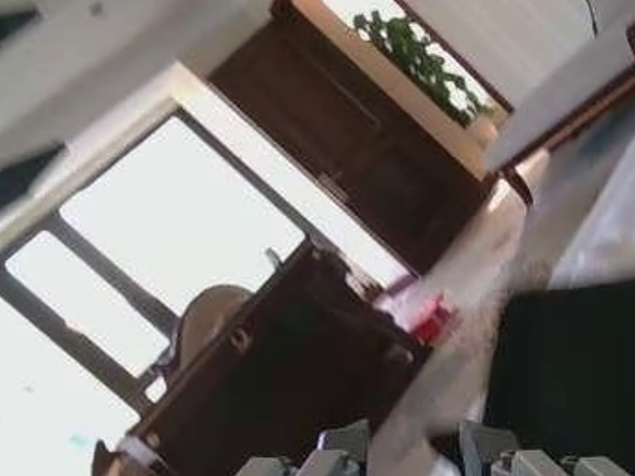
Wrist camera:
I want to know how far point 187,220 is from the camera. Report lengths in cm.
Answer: 553.6 centimetres.
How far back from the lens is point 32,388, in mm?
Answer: 4850 millimetres.
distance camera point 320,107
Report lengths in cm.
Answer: 521.3 centimetres.
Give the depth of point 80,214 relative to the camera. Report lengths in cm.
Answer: 533.7 centimetres.
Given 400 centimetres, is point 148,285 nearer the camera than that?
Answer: No.
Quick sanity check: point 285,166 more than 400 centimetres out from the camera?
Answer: Yes.
